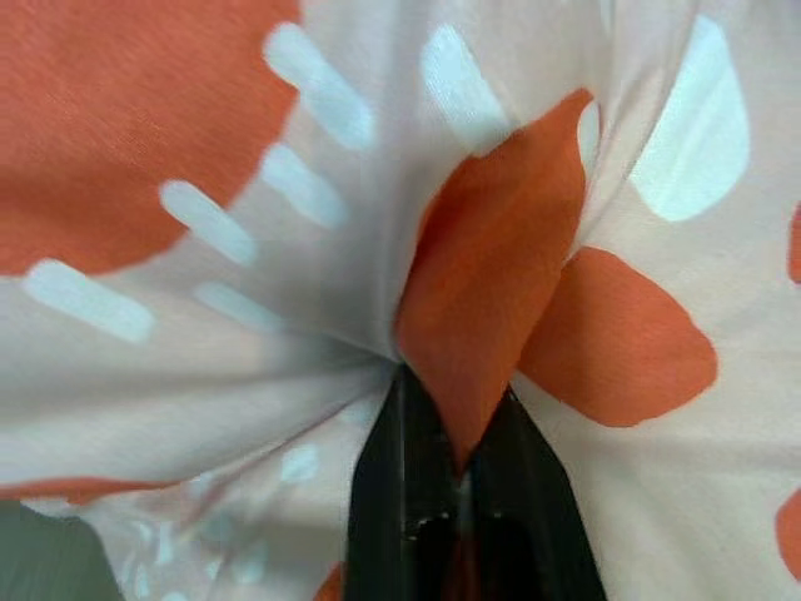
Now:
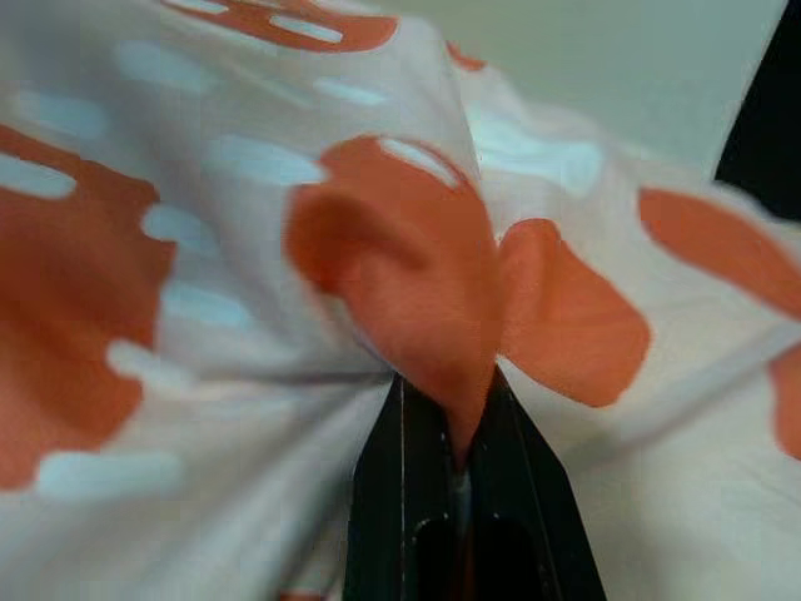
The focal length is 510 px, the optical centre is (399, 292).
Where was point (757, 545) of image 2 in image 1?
out of view
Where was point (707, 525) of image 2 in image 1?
out of view
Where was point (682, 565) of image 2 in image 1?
out of view
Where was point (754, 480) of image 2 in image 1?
out of view
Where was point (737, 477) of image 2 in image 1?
out of view
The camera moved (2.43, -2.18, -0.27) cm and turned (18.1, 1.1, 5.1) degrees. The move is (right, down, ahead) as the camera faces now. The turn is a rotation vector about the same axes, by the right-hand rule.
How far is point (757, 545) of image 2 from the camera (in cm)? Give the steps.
Match in image 1: out of view, so can't triangulate
Depth by eye ~ 9.3 cm
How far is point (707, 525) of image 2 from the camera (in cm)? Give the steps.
Match in image 1: out of view, so can't triangulate
Depth by eye ~ 9.3 cm
